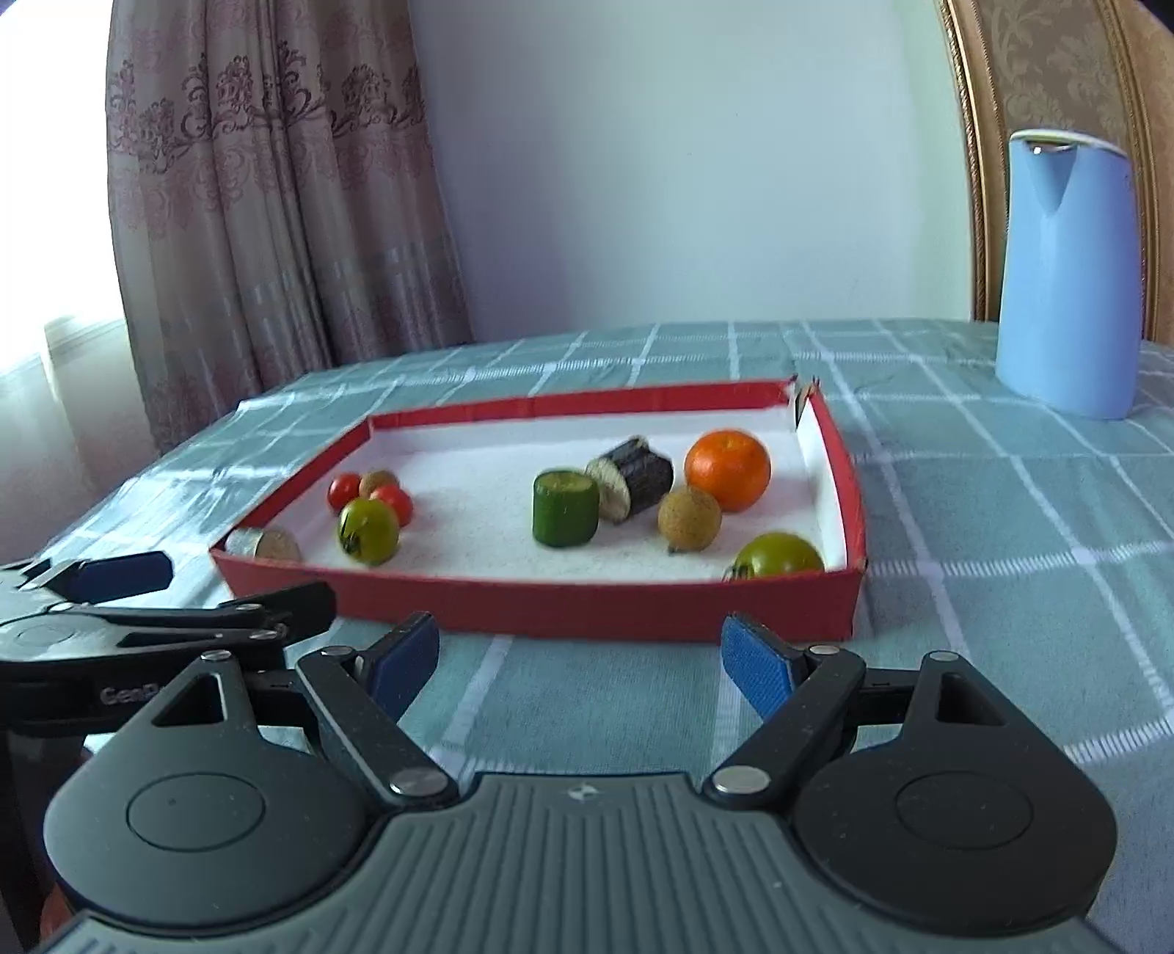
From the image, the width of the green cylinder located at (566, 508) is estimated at three centimetres.
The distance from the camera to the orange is twenty-six centimetres.
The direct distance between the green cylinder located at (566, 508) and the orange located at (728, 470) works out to eight centimetres.
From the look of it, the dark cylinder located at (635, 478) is twenty-seven centimetres from the camera.
